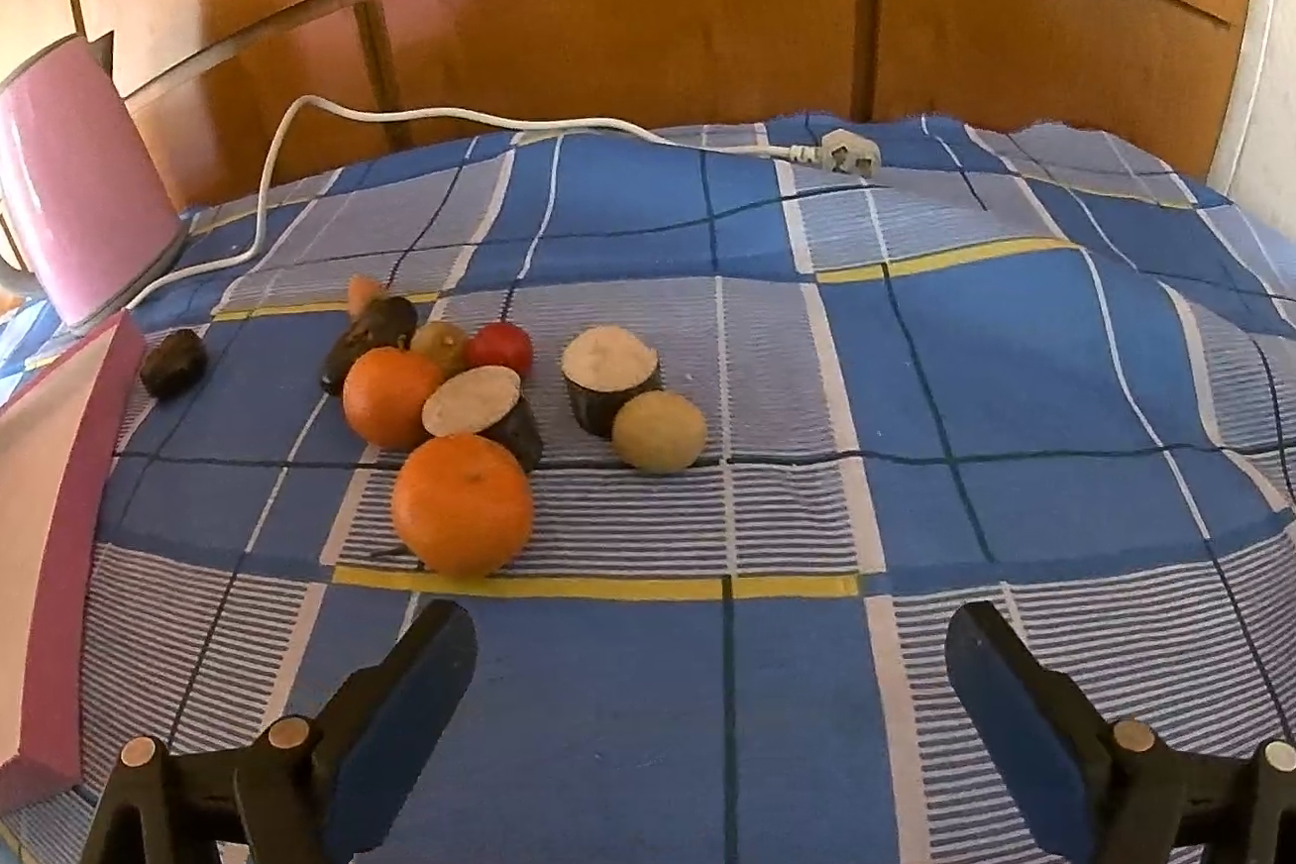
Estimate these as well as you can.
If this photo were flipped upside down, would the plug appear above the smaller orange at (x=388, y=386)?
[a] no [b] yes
[a] no
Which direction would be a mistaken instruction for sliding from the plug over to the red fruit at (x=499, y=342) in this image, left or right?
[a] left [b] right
[b] right
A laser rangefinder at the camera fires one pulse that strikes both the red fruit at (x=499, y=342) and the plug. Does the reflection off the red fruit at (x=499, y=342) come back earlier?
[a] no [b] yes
[b] yes
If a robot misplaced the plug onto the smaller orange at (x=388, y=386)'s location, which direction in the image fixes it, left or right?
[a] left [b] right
[b] right
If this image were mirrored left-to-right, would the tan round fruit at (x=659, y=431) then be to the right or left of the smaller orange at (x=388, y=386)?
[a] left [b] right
[a] left
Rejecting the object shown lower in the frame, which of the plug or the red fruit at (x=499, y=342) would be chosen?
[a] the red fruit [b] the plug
[b] the plug
